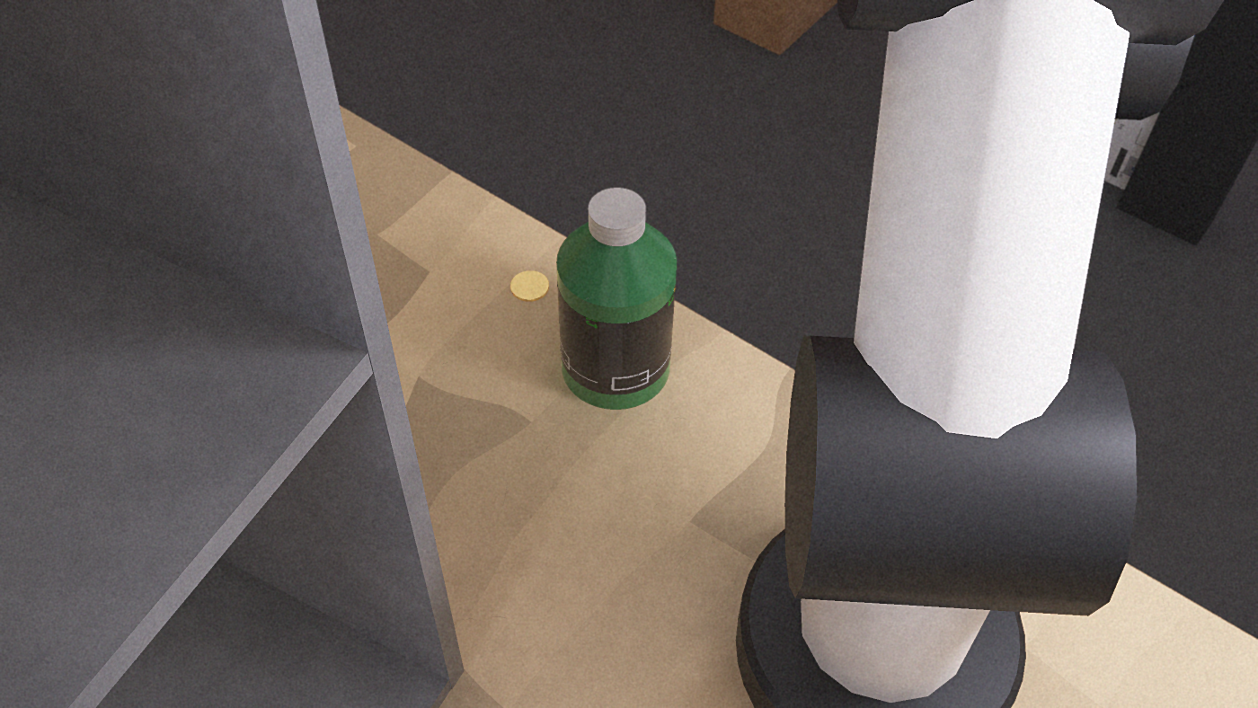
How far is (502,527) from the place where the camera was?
2.250ft

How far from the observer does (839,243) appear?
173.9 cm

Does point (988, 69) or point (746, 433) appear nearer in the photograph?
point (988, 69)

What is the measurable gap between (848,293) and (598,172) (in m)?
0.410

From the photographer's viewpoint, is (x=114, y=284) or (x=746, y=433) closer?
(x=114, y=284)

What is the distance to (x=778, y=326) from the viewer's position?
164.6cm

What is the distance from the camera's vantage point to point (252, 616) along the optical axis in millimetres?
639

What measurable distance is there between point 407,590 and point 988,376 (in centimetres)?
27.1

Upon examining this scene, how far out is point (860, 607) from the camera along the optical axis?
537mm

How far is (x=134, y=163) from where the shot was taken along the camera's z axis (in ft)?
1.297

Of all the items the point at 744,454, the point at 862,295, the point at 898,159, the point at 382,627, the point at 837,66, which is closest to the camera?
the point at 898,159

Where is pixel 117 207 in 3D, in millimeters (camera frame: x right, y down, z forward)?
(-174, -50, 423)

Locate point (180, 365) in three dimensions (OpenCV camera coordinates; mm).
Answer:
(-146, 4, 406)

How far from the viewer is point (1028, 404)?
1.499 feet

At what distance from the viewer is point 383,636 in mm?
621

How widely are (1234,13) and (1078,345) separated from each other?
443 mm

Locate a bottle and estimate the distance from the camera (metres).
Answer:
(615, 304), 0.661 metres

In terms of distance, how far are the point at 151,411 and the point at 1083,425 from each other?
325 mm
